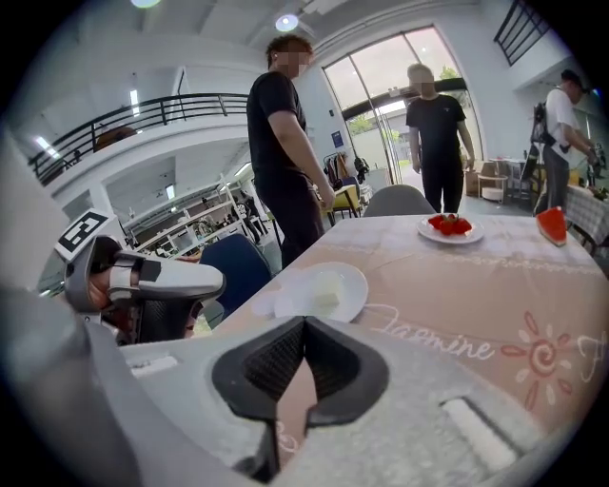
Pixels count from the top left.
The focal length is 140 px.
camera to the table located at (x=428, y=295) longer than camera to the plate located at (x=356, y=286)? Nope.
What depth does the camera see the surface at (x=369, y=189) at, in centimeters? 318.4 centimeters.
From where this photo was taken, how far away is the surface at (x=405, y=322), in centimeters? 13.1 centimeters.
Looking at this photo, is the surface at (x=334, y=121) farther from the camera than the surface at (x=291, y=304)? Yep.
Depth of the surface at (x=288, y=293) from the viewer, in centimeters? 24.0 centimeters.
